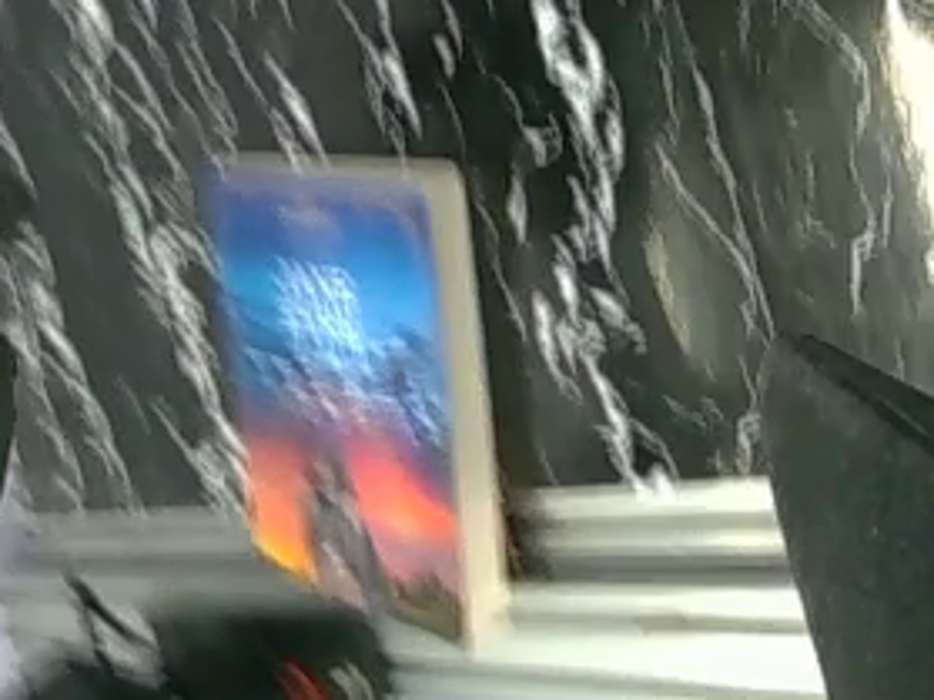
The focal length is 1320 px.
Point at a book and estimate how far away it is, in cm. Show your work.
Pixel: (343, 256)
Opposite edges: (331, 161), (382, 617)
Apparent size = √((382 - 331)² + (617 - 161)²) = 459 px
Physical size ≈ 21.7 cm
Distance from the camera = focal length · physical size / apparent size = 1320 · 21.7 / 459 = 62.4 cm
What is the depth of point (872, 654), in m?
0.117
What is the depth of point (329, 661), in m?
0.695
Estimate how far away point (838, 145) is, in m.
0.447
